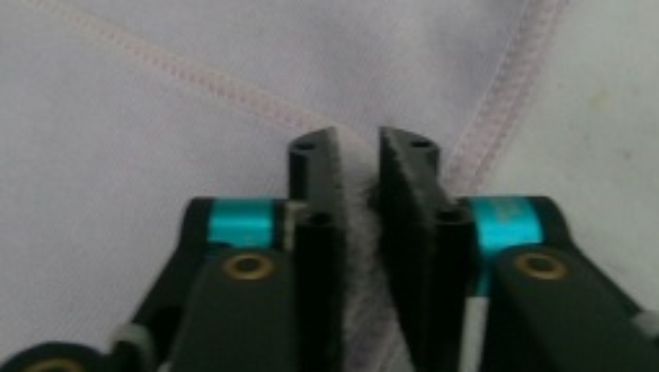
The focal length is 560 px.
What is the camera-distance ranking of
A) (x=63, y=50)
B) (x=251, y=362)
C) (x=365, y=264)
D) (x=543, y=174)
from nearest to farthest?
(x=251, y=362) → (x=365, y=264) → (x=543, y=174) → (x=63, y=50)

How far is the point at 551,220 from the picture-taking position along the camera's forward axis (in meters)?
0.078

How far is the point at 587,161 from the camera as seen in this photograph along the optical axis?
4.65 inches

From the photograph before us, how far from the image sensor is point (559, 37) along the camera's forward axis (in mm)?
128

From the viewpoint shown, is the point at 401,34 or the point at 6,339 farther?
the point at 401,34

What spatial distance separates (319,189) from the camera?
0.083 metres

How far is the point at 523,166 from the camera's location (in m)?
0.115

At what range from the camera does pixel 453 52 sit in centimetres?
13.0

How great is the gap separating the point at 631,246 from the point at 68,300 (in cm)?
11.2

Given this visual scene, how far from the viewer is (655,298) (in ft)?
0.357

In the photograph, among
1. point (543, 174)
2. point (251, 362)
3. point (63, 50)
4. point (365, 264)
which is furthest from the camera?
point (63, 50)

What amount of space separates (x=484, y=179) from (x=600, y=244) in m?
0.029

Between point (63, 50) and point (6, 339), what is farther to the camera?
point (63, 50)

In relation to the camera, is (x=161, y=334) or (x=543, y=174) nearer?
(x=161, y=334)

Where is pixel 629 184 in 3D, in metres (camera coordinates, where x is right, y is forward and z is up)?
(0.060, 0.116, 0.000)

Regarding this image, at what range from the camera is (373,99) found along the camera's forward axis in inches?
5.06

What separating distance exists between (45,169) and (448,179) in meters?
0.096

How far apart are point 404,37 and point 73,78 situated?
0.278 ft

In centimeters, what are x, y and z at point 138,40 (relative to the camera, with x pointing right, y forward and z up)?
(-5.0, 14.1, 3.8)

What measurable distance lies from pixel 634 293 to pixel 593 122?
0.116 feet

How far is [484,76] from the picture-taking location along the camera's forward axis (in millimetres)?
127

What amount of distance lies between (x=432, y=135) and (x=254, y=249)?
0.186 ft

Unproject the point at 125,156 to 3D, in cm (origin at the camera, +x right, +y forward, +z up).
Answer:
(-4.8, 12.9, 0.7)
